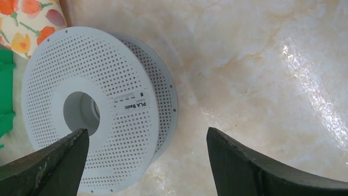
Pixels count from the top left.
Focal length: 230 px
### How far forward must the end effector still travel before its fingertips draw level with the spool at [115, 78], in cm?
9.1 centimeters

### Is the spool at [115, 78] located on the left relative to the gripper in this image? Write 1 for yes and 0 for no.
1

